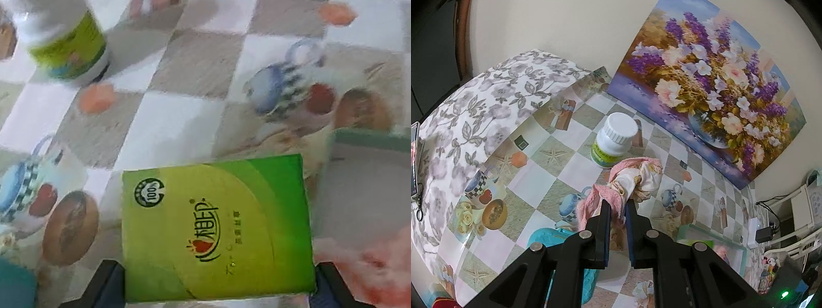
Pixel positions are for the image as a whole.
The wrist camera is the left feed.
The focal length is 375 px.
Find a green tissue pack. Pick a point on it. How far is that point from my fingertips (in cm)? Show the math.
Where the fingertips would meet: pixel (216, 271), depth ≈ 12.9 cm
Green tissue pack: pixel (216, 227), depth ≈ 11.7 cm
Forward = object depth - fingertip depth = 11.7 - 12.9 = -1.2 cm
Right of the fingertips ≈ 0.0 cm
Down from the fingertips ≈ -1.8 cm
Distance = sqrt(forward^2 + right^2 + down^2) = sqrt((-1.2)^2 + 0.0^2 + (-1.8)^2) = 2.2 cm
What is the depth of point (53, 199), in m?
0.244
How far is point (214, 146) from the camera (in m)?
0.242
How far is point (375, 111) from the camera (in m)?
0.233
